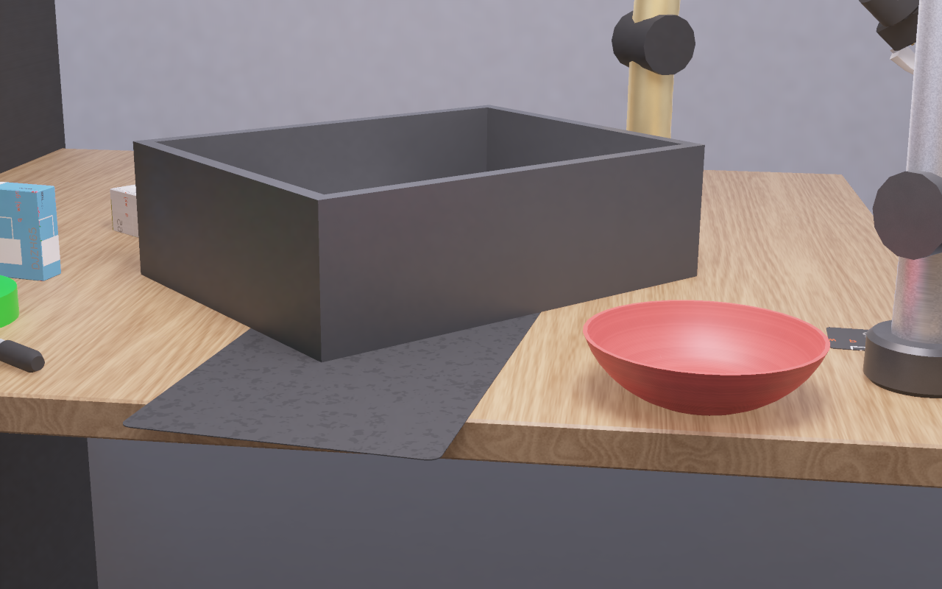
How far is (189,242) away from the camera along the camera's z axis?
1102mm

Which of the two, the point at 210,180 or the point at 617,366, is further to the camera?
the point at 210,180

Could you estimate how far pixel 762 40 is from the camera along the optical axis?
4087 millimetres

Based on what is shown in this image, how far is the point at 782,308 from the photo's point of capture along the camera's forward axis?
1.113 metres

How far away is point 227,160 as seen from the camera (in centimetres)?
120.3

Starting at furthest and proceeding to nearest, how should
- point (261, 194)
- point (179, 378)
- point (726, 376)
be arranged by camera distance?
point (261, 194), point (179, 378), point (726, 376)

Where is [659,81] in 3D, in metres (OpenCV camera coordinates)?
(0.188, -0.213, 1.331)

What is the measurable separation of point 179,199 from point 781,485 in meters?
1.596

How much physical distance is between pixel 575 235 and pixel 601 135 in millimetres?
189

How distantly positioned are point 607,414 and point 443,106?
3.253 metres

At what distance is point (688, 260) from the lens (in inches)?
46.95

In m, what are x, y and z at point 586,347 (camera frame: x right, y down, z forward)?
(0.087, 0.040, 1.006)

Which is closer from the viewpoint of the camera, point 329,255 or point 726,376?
point 726,376

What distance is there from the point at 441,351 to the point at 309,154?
1.122 feet

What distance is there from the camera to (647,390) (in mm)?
851

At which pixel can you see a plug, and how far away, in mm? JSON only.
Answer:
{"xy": [20, 356], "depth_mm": 933}

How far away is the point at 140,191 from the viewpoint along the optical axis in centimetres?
116.0

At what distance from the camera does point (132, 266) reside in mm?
1217
